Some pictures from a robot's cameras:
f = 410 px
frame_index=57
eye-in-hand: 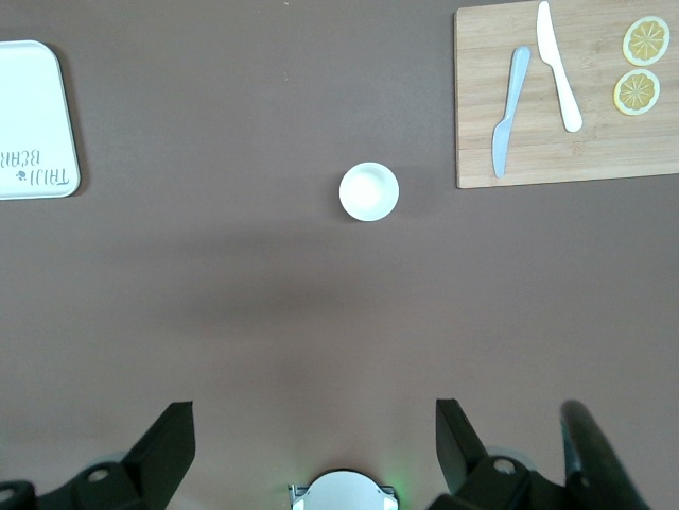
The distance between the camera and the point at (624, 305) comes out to 0.633 meters.
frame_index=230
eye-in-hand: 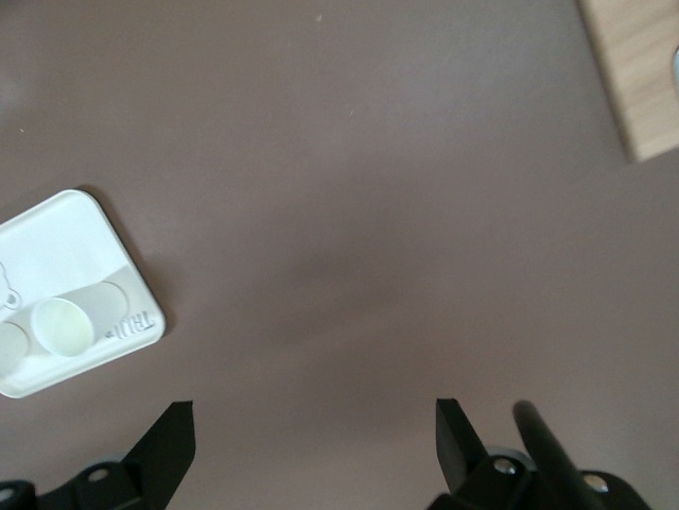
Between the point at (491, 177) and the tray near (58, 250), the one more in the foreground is the point at (491, 177).
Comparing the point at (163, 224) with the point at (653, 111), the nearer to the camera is the point at (653, 111).
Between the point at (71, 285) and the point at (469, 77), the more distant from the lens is the point at (71, 285).
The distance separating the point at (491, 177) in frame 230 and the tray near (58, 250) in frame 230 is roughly 0.543 meters.
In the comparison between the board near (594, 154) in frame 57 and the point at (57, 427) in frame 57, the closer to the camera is the board near (594, 154) in frame 57.
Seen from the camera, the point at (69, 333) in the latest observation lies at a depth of 0.481 meters.
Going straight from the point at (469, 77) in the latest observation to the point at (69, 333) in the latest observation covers 0.532 meters.
